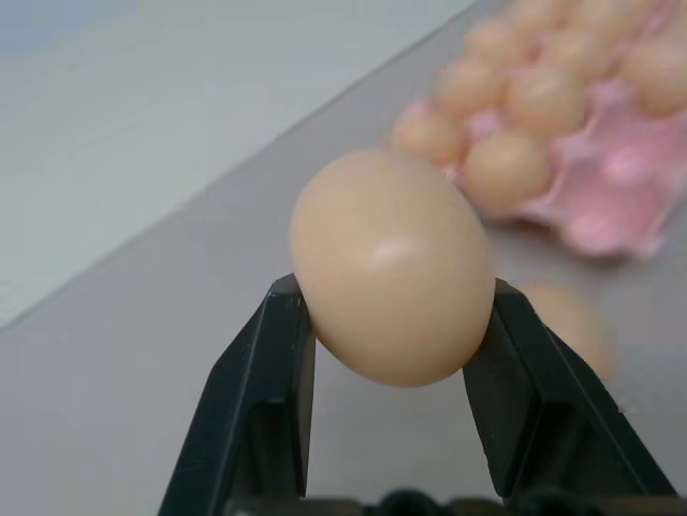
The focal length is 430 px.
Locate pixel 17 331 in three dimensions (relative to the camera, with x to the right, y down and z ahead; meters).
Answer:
(-0.165, 0.036, 0.211)

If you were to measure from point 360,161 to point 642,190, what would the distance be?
16.2 centimetres

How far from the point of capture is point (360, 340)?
7.3cm

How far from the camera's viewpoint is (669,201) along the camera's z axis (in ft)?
0.573

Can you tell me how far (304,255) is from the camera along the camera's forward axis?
79mm

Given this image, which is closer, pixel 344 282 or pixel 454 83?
pixel 344 282

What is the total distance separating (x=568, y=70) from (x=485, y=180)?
0.238 ft

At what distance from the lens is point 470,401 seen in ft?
0.279

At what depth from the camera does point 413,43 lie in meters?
0.335

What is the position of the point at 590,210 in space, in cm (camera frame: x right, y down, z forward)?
(10.7, -2.2, 18.2)

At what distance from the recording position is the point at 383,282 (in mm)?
70

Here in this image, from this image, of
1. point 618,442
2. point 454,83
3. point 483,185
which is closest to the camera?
point 618,442

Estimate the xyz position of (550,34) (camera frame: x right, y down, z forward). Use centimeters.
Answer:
(12.6, -13.8, 25.5)

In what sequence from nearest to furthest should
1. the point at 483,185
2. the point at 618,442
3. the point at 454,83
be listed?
the point at 618,442, the point at 483,185, the point at 454,83

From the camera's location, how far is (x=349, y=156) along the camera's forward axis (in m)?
0.087

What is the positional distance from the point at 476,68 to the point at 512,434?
0.199m

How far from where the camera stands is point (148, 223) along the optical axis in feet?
0.813

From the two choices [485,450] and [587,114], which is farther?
[587,114]

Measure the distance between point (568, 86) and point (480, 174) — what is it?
2.52 inches

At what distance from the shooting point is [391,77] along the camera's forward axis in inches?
12.12

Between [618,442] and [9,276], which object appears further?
[9,276]

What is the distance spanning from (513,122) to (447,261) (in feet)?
0.530
